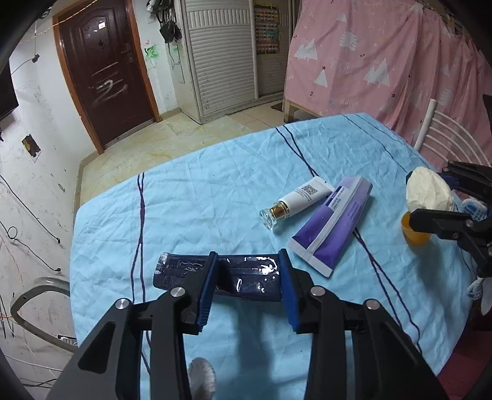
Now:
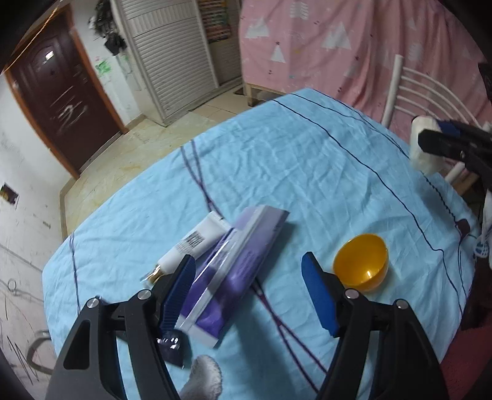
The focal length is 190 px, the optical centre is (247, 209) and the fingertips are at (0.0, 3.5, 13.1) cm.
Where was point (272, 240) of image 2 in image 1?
[365, 200]
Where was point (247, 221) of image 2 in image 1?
[351, 183]
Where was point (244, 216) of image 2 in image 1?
[347, 180]
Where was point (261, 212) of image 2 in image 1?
[359, 179]
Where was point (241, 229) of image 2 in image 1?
[347, 187]
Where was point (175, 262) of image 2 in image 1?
[297, 202]
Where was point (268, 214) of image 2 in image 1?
[363, 182]
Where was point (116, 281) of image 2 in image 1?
[213, 218]
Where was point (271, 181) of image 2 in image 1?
[353, 167]
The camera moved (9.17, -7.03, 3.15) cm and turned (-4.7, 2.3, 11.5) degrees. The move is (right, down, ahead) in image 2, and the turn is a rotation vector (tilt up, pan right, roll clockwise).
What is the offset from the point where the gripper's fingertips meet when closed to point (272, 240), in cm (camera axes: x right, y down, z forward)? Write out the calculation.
Same point in image 1: (365, 200)
Lens distortion: too large to triangulate
Depth by eye ≈ 13.8 cm
Right of the camera = (x − centre x) × depth / focal length = (272 − 247) × 13.8 / 190 = 1.8 cm
Down from the camera = (y − centre y) × depth / focal length = (240 − 209) × 13.8 / 190 = 2.3 cm
From the fingertips = (right, down, depth) − fingertips = (1.8, 2.3, 13.8) − (0.0, 3.5, 13.1) = (1.8, -1.2, 0.7) cm
Between the fingers? maybe
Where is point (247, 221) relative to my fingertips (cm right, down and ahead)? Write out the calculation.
Same point in image 1: (351, 183)
Lens distortion: too large to triangulate
Depth by eye ≈ 14.1 cm
Right of the camera = (x − centre x) × depth / focal length = (247 − 247) × 14.1 / 190 = 0.0 cm
Down from the camera = (y − centre y) × depth / focal length = (221 − 209) × 14.1 / 190 = 0.9 cm
From the fingertips = (right, down, depth) − fingertips = (0.0, 0.9, 14.1) − (0.0, 3.5, 13.1) = (0.0, -2.6, 1.0) cm
Between the fingers? no
